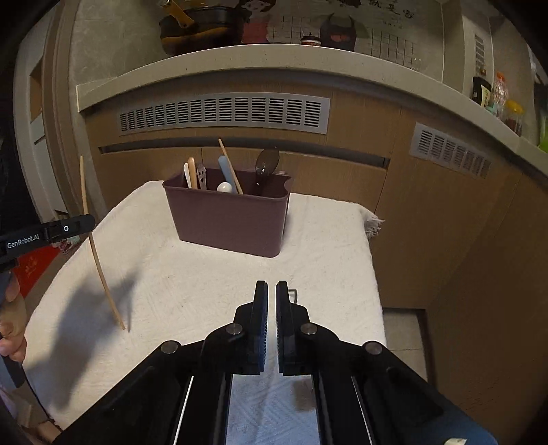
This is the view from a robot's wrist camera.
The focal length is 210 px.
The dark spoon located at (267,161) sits 30.0 cm from the camera.
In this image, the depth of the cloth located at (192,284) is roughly 26.9 cm.
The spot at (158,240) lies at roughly 33.4 cm from the camera.
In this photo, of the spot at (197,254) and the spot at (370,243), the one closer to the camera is the spot at (197,254).
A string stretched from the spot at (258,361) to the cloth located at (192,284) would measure 22.6 cm.
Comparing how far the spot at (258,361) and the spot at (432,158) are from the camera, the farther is the spot at (432,158).
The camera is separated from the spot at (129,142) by 48.5 cm.
